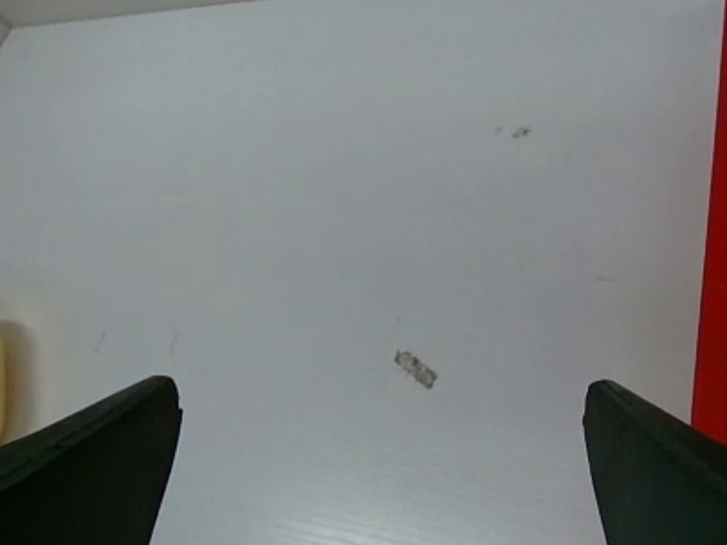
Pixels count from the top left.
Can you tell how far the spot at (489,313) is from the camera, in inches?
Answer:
about 15.6 in
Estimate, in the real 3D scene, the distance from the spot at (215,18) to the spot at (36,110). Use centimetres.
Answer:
about 19.1 cm
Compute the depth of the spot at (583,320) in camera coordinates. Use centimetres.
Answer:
about 37.2 cm
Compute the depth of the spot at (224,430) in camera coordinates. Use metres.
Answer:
about 0.428 m
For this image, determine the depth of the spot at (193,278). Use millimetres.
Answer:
about 497 mm
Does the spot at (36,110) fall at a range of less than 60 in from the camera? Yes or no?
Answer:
yes
